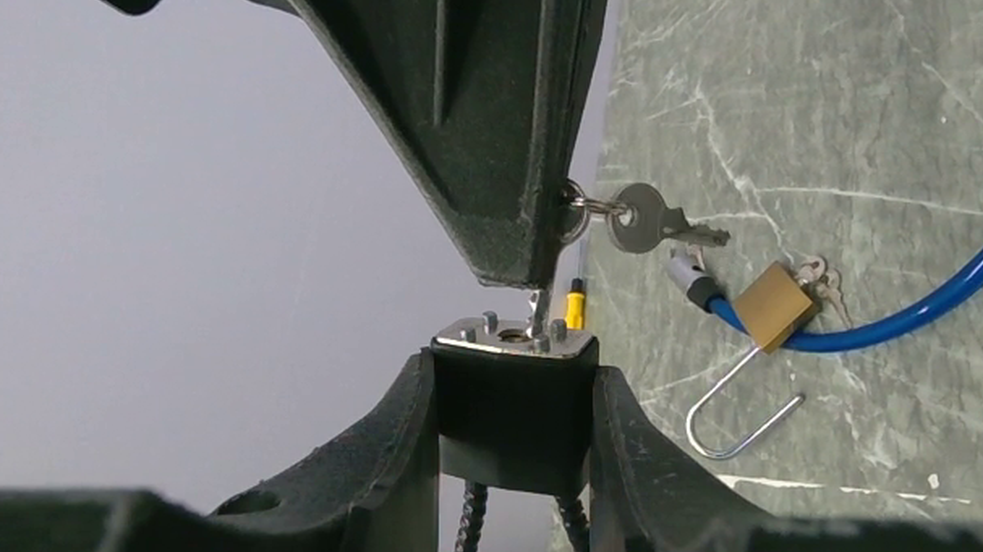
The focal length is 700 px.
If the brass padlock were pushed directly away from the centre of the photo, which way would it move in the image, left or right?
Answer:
right
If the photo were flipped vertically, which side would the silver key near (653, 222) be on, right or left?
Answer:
right
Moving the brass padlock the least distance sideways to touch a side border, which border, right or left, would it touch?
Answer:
right
